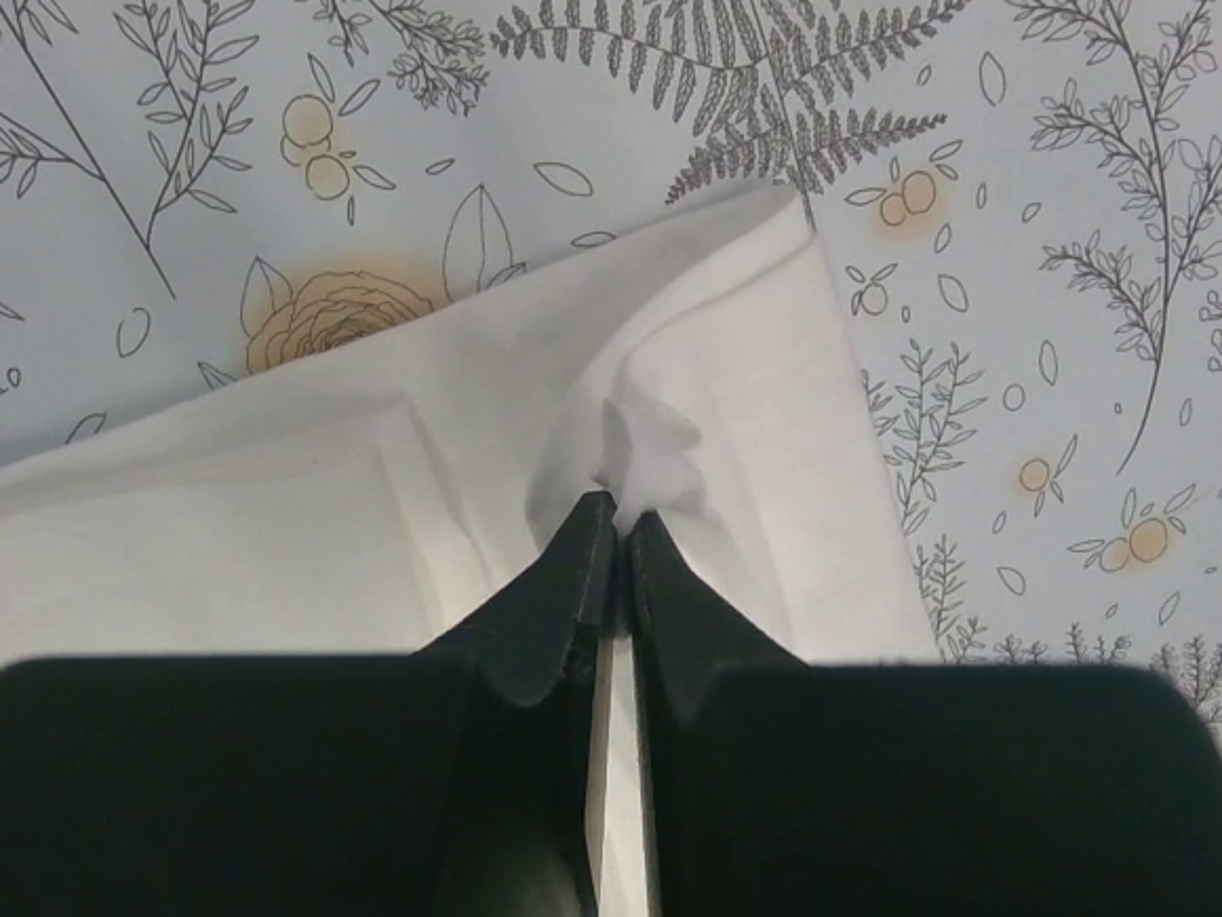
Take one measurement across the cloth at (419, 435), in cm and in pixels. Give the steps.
Real size ≈ 17.0 cm
Opposite edges: (74, 445), (866, 424)
Size in pixels = sqrt((866 - 74)^2 + (445 - 424)^2) = 792 px
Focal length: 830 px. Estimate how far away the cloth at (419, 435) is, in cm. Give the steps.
Depth = focal length * real size / size in pixels = 830 * 17.0 / 792 = 17.8 cm
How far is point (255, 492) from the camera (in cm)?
17.4
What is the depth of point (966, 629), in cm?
21.5
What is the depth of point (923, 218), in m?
0.178
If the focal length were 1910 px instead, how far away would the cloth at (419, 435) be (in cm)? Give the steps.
Depth = focal length * real size / size in pixels = 1910 * 17.0 / 792 = 41.0 cm
